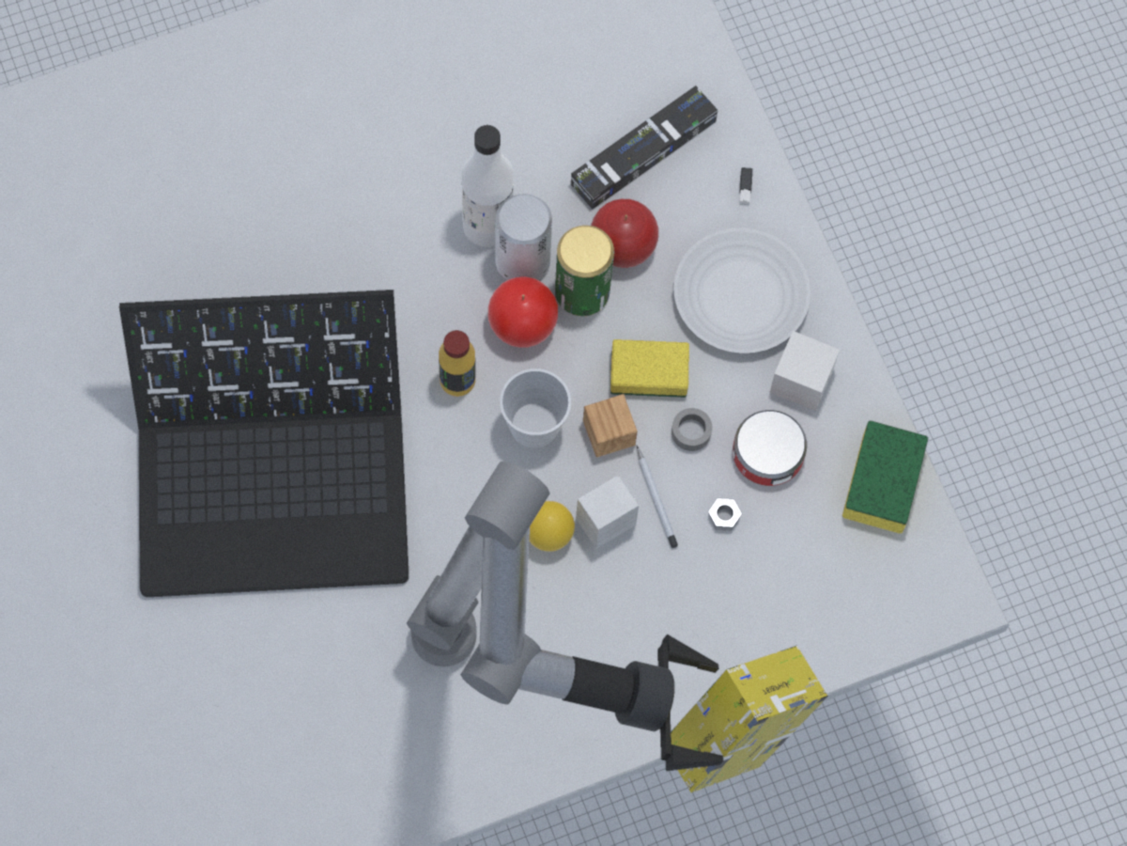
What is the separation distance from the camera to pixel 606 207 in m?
3.158

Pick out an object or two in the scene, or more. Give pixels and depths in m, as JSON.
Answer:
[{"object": "laptop", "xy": [268, 443], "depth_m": 3.095}]

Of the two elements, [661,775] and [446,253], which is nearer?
[446,253]

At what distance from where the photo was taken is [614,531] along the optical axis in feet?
10.017

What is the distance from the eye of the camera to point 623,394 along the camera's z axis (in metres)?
3.090

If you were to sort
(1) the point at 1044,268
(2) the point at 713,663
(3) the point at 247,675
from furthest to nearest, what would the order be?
(1) the point at 1044,268
(3) the point at 247,675
(2) the point at 713,663

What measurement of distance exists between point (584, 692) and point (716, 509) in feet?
1.633

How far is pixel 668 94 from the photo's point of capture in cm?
328.7

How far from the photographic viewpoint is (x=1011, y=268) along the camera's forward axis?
4.016 m

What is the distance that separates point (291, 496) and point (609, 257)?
1.506ft

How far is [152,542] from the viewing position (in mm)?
3048

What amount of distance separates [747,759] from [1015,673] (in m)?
1.157

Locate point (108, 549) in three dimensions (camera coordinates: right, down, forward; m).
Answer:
(-0.523, 0.145, 3.056)

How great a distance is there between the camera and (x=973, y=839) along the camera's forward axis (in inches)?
145.63

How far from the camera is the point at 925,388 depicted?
3.941 metres

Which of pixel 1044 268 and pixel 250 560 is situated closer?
pixel 250 560

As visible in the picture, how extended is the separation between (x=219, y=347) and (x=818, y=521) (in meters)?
0.719

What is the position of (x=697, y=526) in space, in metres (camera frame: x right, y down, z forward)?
(0.155, 0.120, 3.084)
